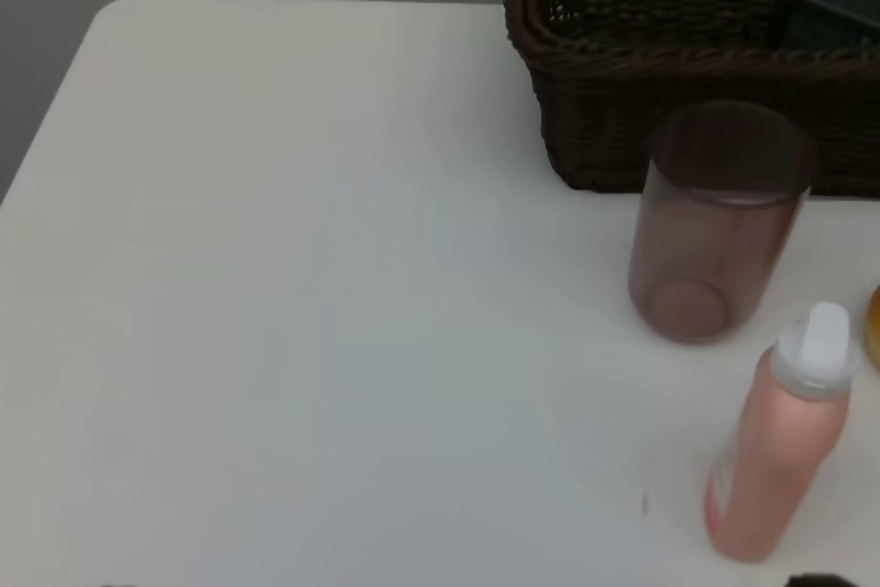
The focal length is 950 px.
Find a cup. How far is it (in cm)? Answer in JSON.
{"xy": [731, 165], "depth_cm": 40.0}
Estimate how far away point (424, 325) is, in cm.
47.8
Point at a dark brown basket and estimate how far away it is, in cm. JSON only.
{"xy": [615, 63], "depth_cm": 45.1}
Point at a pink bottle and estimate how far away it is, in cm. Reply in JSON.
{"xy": [794, 416], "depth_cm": 33.0}
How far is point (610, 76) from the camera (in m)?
0.452
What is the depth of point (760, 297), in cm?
45.0
